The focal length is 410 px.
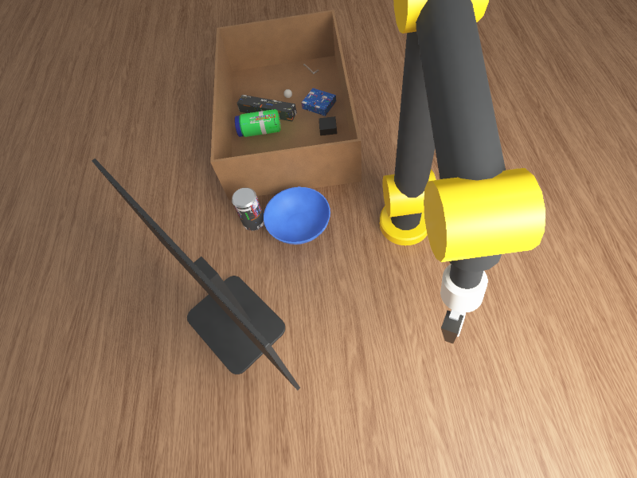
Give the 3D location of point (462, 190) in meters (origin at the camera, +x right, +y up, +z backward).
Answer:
(0.167, 0.056, -0.479)

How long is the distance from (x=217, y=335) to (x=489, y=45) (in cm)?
134.1

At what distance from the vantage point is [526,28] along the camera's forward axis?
1.501 metres

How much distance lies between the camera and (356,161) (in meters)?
1.144

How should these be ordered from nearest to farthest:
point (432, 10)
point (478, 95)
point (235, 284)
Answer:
1. point (478, 95)
2. point (432, 10)
3. point (235, 284)

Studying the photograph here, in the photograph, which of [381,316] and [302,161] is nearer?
[381,316]

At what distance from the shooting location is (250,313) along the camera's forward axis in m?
1.036

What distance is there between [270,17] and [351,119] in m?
0.815

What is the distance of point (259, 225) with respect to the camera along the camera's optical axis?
1161 mm

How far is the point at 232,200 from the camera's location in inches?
42.55

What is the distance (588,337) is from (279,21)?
4.241ft

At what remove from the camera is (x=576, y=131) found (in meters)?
1.240

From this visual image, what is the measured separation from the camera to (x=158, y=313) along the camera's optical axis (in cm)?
107.2

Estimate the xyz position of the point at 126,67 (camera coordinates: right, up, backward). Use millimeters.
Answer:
(-753, 672, -1617)

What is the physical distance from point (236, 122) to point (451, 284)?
0.927m

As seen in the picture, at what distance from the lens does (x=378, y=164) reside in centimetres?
124.9

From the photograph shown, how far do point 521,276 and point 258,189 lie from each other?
0.743 meters

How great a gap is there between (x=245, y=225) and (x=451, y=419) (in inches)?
27.48

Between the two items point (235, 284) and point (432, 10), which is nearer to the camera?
point (432, 10)

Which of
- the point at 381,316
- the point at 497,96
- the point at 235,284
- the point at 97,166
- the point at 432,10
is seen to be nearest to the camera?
the point at 432,10

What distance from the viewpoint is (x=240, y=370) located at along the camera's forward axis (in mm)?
967

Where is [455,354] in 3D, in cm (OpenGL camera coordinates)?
(31.3, -26.4, -94.8)
